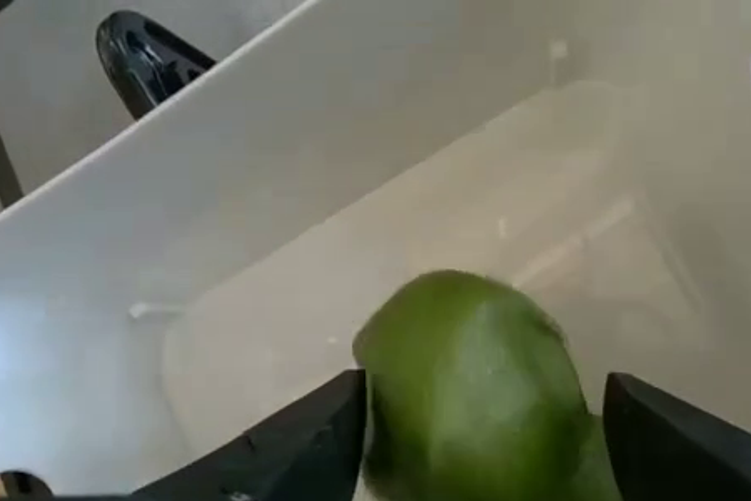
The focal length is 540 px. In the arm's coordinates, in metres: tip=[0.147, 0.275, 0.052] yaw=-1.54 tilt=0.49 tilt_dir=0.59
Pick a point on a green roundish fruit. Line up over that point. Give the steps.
Green roundish fruit: pixel (479, 416)
Going straight down, the gripper lands at: (487, 402)
Gap right in the picture ≈ 0.000 m
Gap up in the picture ≈ -0.002 m
Picture right, in the arm's axes = (cos(yaw), sin(yaw)) = (cos(-1.54), sin(-1.54)) = (0.031, -1.000)
Picture up, in the arm's axes = (-sin(yaw), cos(yaw)) = (1.000, 0.031)
Move = gap right × picture right + gap up × picture up = 0.000 × (0.031, -1.000) + (-0.002) × (1.000, 0.031) = (-0.002, 0.000) m
Goal = tip + move = (0.147, 0.275) + (-0.002, 0.000) = (0.145, 0.275) m
Length of the move = √((-0.002)² + 0.000²) = 0.002 m
Lined up to begin with (within 0.02 m)? 0.002 < 0.02, so yes
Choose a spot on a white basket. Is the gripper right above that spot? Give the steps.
White basket: pixel (234, 217)
Going straight down, the gripper lands at: (487, 402)
Gap right in the picture ≈ -0.071 m
Gap up in the picture ≈ 0.045 m
Picture right, in the arm's axes = (cos(yaw), sin(yaw)) = (cos(-1.54), sin(-1.54)) = (0.031, -1.000)
Picture up, in the arm's axes = (-sin(yaw), cos(yaw)) = (1.000, 0.031)
Move = gap right × picture right + gap up × picture up = -0.071 × (0.031, -1.000) + 0.045 × (1.000, 0.031) = (0.043, 0.072) m
Goal = tip + move = (0.147, 0.275) + (0.043, 0.072) = (0.190, 0.347) m
Length of the move = √(0.043² + 0.072²) = 0.084 m
Lined up (within 0.02 m)? 0.084 ≥ 0.02, so no
